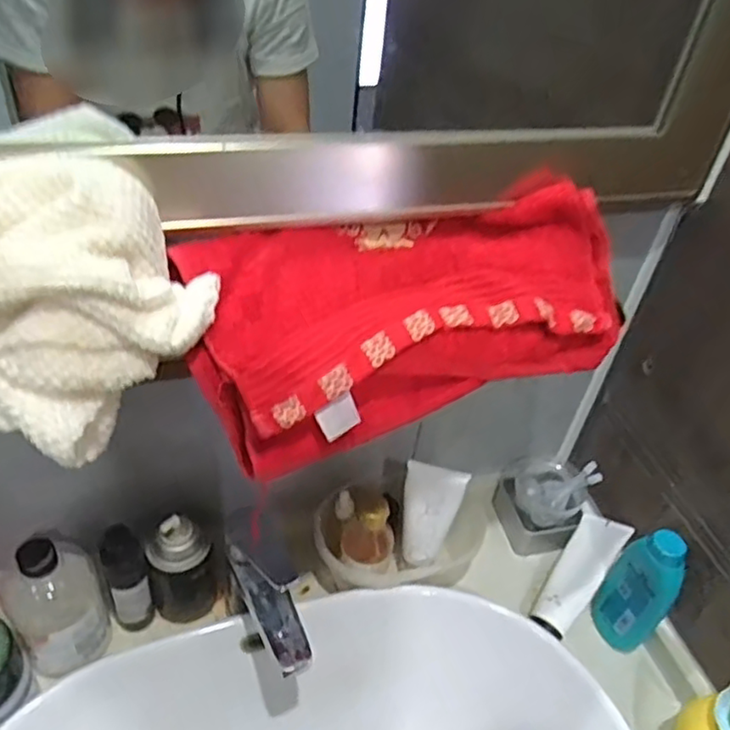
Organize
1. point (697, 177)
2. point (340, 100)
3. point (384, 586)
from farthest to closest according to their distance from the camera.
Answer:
point (340, 100)
point (384, 586)
point (697, 177)

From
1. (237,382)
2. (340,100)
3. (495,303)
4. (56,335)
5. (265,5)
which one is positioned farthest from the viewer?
(340,100)

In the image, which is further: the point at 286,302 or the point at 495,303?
the point at 495,303

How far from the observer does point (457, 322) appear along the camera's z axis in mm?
469

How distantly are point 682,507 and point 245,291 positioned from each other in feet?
1.615

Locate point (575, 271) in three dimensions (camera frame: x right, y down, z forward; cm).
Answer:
(16.4, -7.3, 51.1)

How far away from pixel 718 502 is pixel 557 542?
0.208 metres

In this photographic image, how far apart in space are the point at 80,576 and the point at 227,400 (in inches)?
11.94

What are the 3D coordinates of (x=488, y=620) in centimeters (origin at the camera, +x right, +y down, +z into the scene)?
(12.2, 25.1, 64.5)

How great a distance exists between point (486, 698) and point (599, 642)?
0.158 metres

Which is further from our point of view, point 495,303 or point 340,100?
point 340,100

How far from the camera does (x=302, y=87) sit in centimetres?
100.0

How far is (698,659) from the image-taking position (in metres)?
0.654

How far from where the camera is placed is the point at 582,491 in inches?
31.14

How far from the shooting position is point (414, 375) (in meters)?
0.464

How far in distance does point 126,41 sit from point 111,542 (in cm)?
72.2

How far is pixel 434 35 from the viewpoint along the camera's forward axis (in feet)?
3.246

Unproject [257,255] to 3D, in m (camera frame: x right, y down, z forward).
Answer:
(-0.074, -0.075, 0.451)

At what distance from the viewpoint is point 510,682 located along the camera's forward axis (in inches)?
24.77

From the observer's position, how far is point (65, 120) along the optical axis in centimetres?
43.1

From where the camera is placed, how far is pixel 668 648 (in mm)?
678

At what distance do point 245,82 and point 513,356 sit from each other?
0.733m

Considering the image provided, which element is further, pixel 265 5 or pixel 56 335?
pixel 265 5
